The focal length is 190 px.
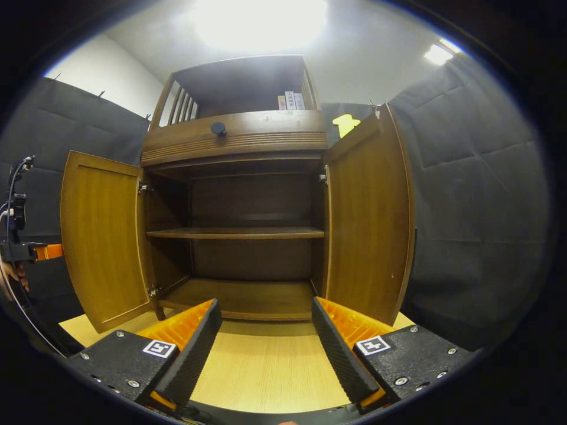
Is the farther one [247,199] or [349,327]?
[247,199]

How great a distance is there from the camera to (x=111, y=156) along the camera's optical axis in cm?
69.6

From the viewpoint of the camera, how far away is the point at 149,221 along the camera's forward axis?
1.549 ft

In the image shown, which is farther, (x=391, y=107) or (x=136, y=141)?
(x=136, y=141)

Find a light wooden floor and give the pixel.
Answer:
(264,366)

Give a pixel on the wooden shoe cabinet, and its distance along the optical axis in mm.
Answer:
(240, 139), 443 mm

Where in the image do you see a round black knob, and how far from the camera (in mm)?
[218, 127], 401 mm

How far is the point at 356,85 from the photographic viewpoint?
1.13 meters

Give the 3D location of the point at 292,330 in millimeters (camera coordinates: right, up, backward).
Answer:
(40, -432, -506)

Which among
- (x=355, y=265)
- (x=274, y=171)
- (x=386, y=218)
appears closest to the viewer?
(x=386, y=218)

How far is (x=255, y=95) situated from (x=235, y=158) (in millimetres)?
576

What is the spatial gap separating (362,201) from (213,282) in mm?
665

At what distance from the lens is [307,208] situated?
2.491 ft

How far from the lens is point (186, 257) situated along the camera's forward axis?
69.1 centimetres

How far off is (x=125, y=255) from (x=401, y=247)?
23.92 inches

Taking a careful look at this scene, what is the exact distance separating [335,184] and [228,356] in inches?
22.29

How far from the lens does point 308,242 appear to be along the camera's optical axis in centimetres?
75.4

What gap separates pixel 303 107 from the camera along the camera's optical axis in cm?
68.3

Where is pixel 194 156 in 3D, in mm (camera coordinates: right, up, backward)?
(-232, 169, -440)

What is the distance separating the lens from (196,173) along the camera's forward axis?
23.38 inches
